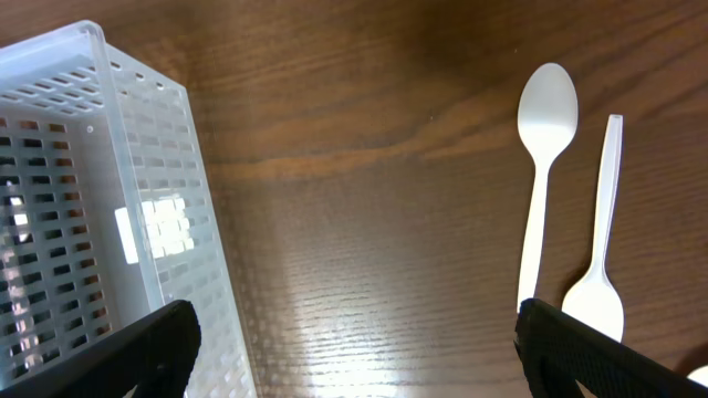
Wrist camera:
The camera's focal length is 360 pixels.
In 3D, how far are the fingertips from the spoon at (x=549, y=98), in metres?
0.215 metres
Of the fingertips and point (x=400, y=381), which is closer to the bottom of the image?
point (x=400, y=381)
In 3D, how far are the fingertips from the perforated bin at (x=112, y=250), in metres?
0.274 metres
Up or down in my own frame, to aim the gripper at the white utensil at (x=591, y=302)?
down
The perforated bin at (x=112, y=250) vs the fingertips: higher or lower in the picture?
higher
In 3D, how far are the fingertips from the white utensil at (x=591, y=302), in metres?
0.212 metres
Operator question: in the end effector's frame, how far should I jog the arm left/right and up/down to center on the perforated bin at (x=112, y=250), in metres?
left by 0.194 metres; down by 0.088 metres
